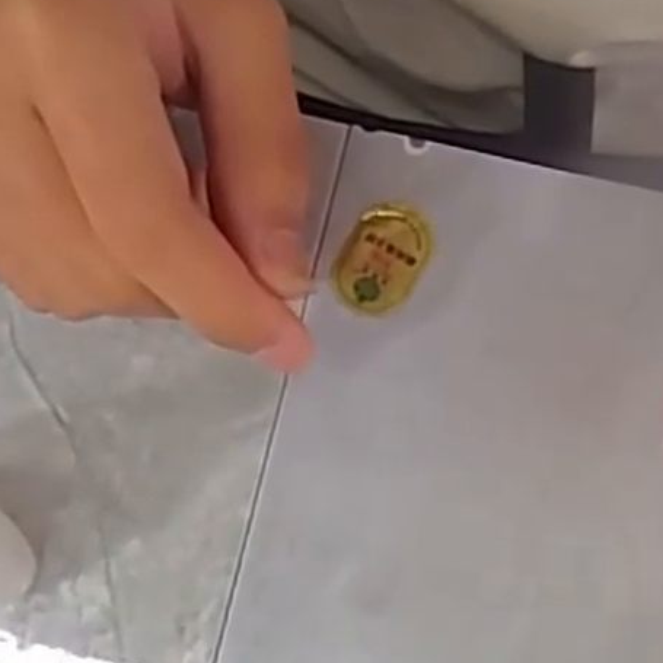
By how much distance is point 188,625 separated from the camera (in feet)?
0.805

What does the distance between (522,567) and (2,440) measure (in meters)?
0.117

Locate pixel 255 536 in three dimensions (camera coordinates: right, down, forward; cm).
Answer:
(-1.6, 4.5, 24.9)

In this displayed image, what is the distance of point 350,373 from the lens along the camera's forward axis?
0.255 meters

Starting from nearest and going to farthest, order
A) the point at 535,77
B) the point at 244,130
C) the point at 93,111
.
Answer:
the point at 93,111
the point at 244,130
the point at 535,77

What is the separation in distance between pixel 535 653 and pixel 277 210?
0.109 meters

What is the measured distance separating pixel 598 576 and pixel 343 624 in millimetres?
56

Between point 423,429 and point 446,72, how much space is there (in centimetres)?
18.2

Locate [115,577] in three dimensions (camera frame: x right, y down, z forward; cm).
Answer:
(-4.6, 5.3, 24.8)

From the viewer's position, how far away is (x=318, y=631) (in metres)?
0.243

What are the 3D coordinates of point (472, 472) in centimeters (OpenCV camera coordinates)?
(3.2, 3.2, 25.1)

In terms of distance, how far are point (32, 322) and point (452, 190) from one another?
0.325 ft

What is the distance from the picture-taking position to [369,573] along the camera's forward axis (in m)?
0.247

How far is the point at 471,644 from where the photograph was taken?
24.2cm

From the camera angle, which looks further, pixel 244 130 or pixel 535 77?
pixel 535 77

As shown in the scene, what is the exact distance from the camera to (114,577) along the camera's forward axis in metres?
0.248

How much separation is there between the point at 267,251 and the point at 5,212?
4.9cm

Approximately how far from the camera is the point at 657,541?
242 mm

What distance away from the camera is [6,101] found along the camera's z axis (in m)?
0.206

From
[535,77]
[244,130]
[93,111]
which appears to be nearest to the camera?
[93,111]

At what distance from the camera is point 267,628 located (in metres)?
0.244
